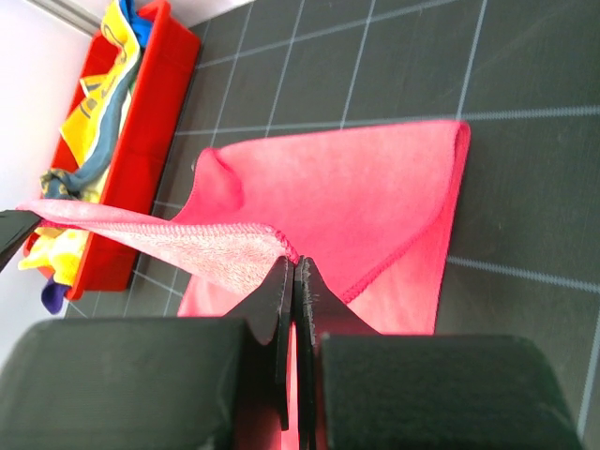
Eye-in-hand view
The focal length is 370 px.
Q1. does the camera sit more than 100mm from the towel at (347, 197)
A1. Yes

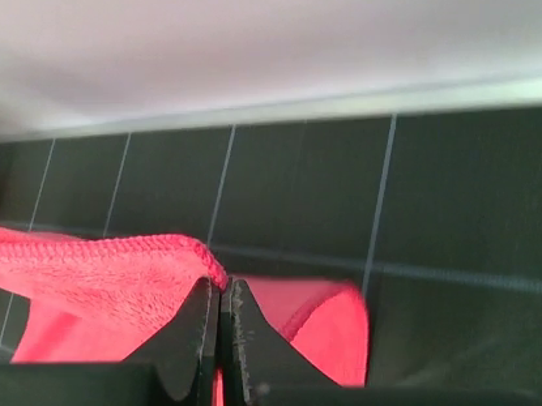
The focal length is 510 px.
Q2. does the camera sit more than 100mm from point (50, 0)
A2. Yes

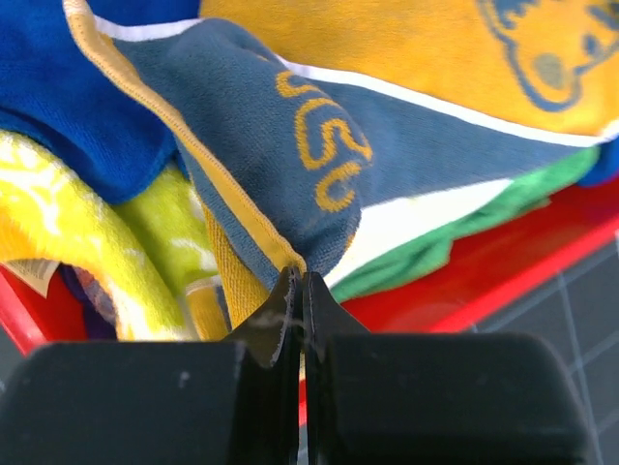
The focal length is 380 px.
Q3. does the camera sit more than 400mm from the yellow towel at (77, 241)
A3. No

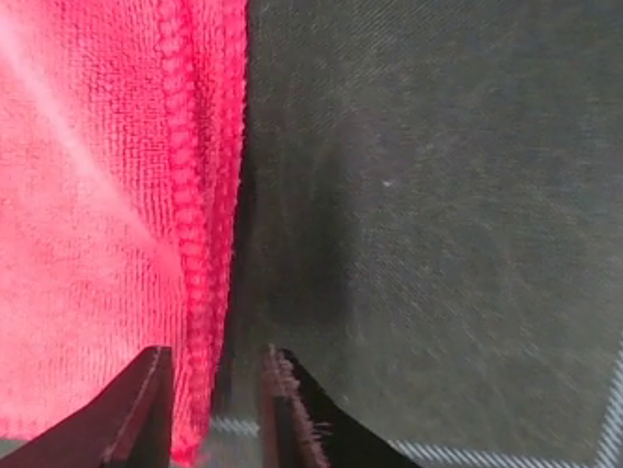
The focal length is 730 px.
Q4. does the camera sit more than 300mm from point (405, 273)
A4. No

